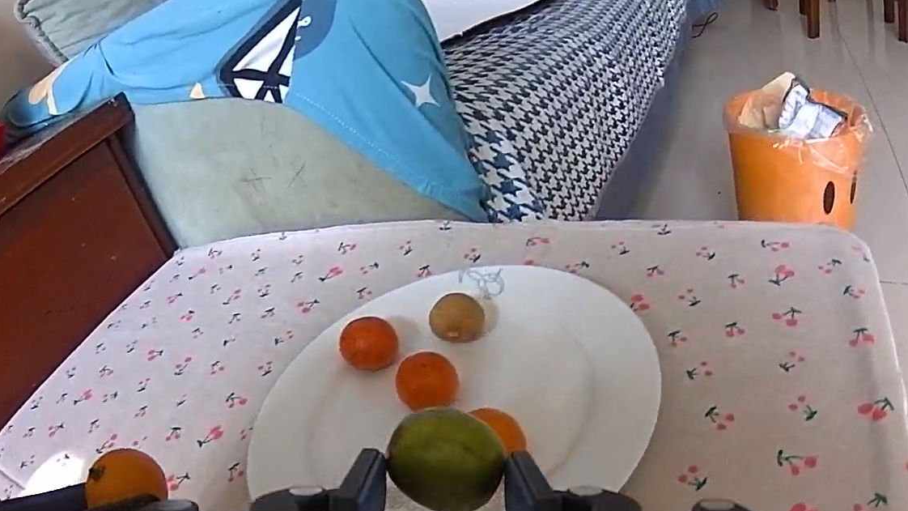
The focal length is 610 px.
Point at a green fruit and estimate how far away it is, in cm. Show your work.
Position in the image: (443, 456)
Opposite edges: (426, 507), (464, 413)
Span in pixels = sqrt((464 - 426)**2 + (507 - 413)**2) = 101 px
Physical span ~ 2.4 cm
Distance from the camera = focal length * physical span / span in pixels = 610 * 2.4 / 101 = 14.5 cm
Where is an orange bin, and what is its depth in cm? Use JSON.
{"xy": [784, 178], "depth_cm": 62.2}
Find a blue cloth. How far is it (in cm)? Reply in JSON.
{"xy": [321, 28], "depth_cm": 36.4}
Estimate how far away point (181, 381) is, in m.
0.39
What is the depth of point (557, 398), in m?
0.28
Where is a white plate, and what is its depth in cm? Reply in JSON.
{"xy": [564, 357], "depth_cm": 29.6}
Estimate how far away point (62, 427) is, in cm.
38.0
